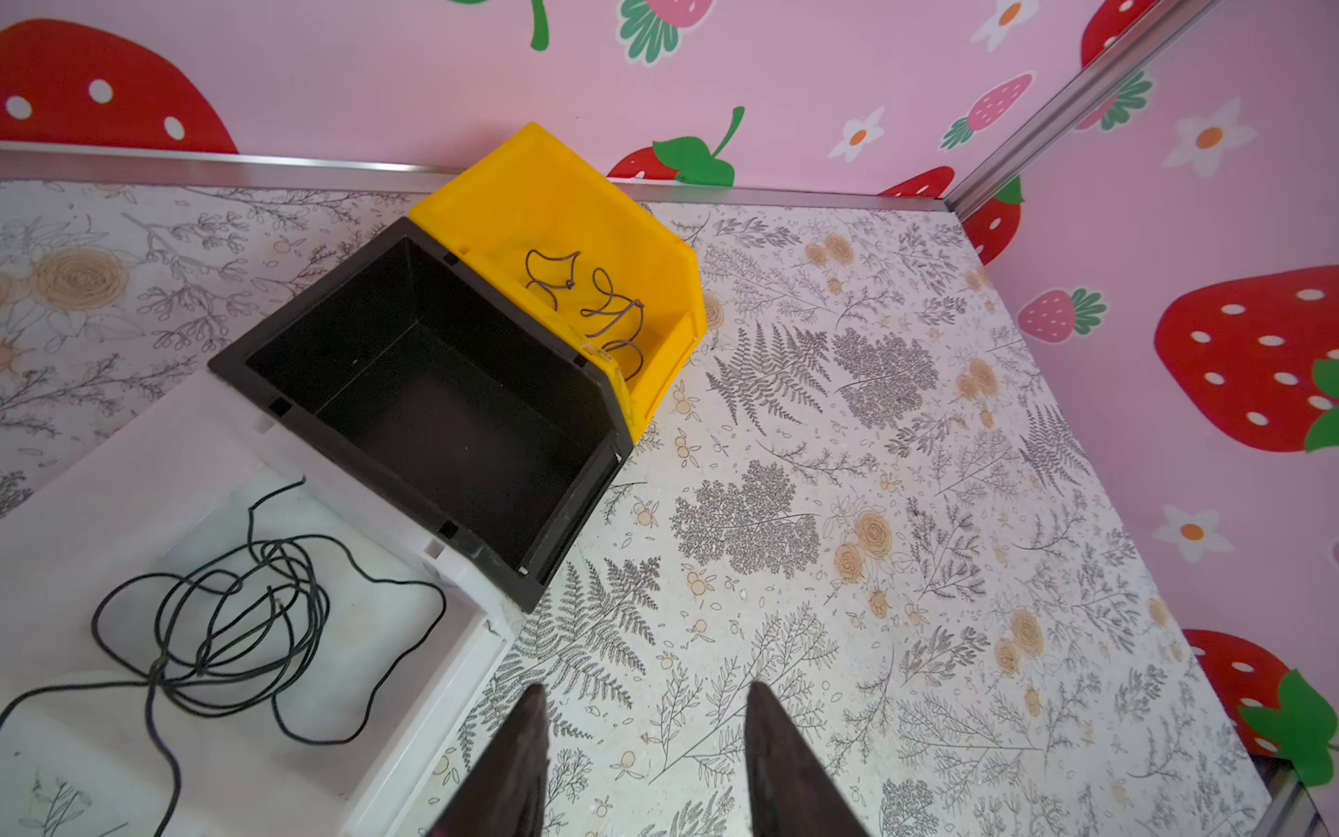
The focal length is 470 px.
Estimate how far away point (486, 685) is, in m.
0.24
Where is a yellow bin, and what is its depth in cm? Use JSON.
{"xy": [532, 207], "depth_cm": 35.3}
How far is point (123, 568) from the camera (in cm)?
21.7
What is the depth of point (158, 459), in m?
0.20
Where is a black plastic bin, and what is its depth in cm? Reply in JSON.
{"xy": [402, 367], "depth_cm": 31.1}
